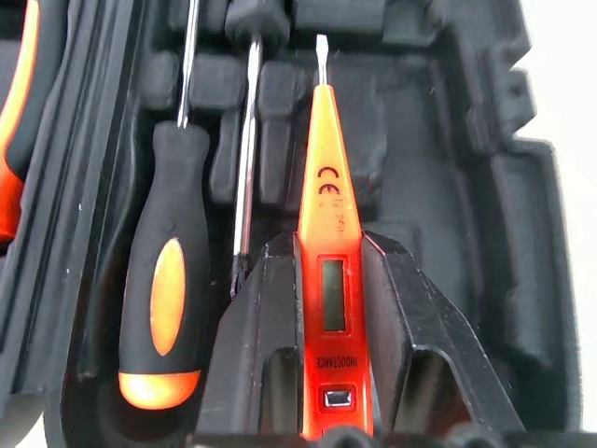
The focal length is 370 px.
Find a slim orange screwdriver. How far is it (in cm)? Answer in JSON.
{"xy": [337, 380], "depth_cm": 8.4}
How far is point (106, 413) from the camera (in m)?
0.09
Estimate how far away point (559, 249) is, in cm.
10.8
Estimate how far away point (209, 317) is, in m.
0.10
